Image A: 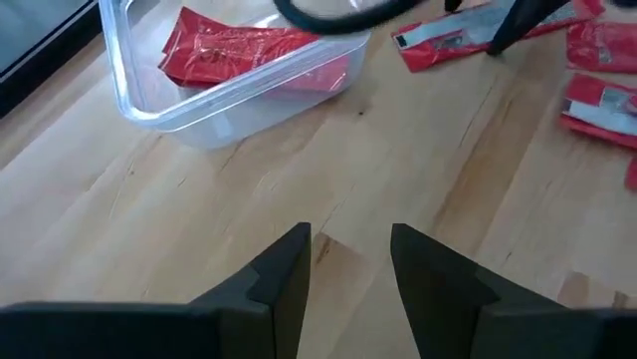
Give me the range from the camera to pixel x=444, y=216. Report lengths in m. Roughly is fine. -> 0.20 metres
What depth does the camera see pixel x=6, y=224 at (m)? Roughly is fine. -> 0.25 metres
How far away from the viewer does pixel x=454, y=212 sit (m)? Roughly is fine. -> 0.20 metres
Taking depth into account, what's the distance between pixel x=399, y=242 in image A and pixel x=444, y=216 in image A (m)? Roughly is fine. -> 0.11 metres
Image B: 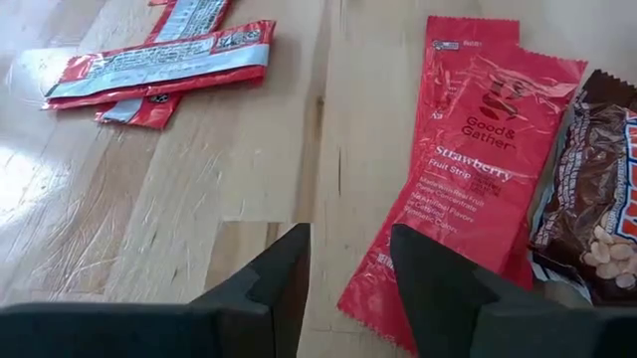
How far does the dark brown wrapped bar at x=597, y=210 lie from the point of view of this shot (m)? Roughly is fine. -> 0.11 metres
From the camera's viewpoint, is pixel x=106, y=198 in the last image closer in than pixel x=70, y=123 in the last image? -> yes
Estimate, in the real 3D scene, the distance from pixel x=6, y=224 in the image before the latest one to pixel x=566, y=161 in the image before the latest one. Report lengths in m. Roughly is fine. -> 0.40 metres
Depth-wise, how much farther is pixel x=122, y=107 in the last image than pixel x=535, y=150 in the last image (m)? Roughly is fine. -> 0.05 metres
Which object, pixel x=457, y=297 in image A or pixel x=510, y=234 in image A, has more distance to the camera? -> pixel x=510, y=234 in image A
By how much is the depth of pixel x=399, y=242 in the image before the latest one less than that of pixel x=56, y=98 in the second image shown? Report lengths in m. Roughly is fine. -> 0.09 metres
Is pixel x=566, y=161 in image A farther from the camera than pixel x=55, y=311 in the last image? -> yes
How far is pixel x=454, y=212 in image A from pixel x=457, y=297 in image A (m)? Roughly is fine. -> 0.15 metres
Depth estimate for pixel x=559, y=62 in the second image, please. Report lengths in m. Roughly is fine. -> 0.15 metres
